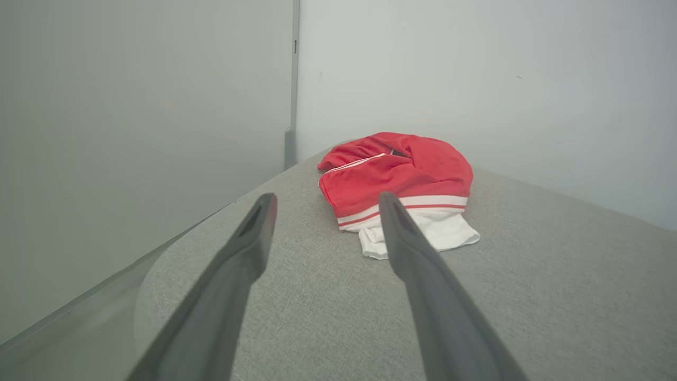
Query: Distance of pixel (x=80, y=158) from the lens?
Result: 16.6 in or so.
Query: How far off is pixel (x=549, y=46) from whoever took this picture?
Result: Estimated at 19.9 in.
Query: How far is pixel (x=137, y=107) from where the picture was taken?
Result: 18.8 in from the camera.
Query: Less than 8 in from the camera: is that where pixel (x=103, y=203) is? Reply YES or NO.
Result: NO
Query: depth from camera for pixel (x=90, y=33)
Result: Pixel (x=90, y=33) sits about 14.9 in away.
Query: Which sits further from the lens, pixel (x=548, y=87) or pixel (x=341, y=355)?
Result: It would be pixel (x=548, y=87).
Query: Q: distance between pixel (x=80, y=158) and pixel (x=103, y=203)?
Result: 4.0 in or so.
